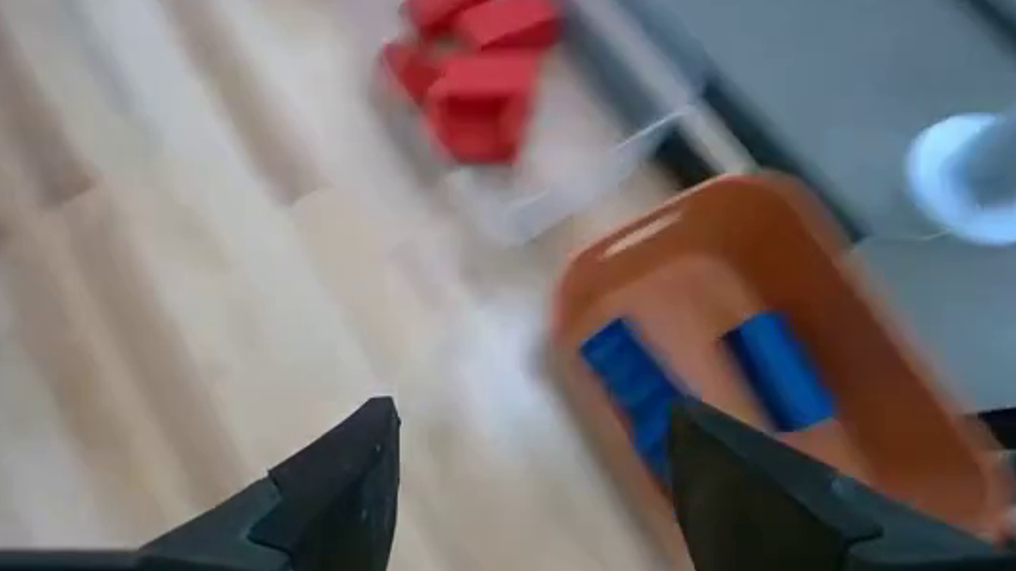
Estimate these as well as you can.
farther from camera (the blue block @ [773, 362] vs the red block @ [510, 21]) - The red block.
